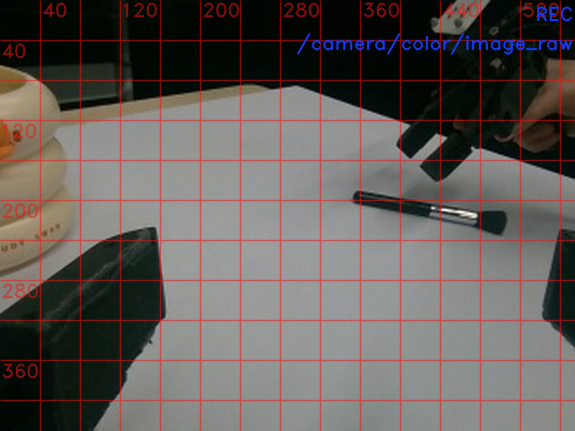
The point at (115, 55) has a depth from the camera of 178.9 cm.
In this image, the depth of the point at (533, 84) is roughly 29.9 cm.
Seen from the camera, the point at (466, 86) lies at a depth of 34.5 cm.
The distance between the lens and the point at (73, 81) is 173.9 cm.
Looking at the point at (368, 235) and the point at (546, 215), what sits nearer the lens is the point at (368, 235).
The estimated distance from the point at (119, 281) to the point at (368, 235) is 27.9 cm.
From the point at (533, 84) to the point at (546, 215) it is 17.9 cm.
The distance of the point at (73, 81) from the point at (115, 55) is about 20.7 cm.
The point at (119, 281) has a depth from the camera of 7.3 cm.
